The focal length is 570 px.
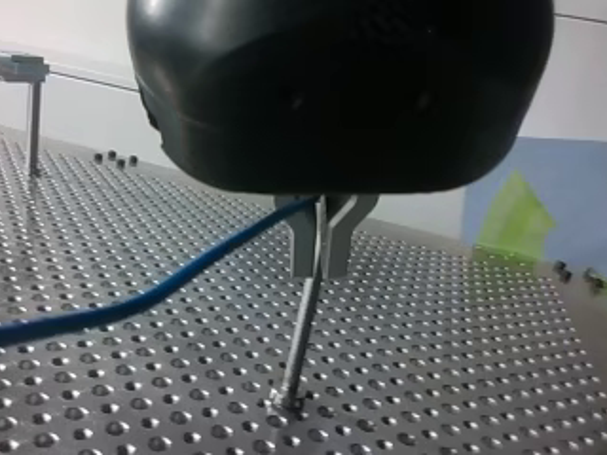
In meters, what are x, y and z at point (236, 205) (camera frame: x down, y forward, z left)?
(-0.023, 0.602, 0.071)

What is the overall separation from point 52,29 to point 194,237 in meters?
1.178

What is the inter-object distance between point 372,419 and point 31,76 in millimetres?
431

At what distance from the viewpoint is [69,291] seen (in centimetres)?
34.8

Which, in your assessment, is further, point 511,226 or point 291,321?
point 511,226

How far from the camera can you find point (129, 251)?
0.431 metres

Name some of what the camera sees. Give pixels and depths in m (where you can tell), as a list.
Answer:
- post [296, 349]: 0.274 m
- blue cable [150, 302]

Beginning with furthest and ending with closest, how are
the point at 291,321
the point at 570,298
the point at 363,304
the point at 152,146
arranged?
the point at 152,146, the point at 570,298, the point at 363,304, the point at 291,321

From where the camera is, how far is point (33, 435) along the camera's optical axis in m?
0.226

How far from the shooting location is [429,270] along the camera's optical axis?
526mm

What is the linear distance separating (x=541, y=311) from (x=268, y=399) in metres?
0.288

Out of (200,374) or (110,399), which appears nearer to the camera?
(110,399)

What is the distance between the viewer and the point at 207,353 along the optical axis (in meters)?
0.311

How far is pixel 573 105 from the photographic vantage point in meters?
1.108

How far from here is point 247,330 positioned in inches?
13.63

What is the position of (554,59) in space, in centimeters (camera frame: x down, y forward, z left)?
(-31.0, 110.6, -46.3)

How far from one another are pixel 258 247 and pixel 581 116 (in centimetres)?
85.5

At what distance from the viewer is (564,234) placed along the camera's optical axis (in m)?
0.777
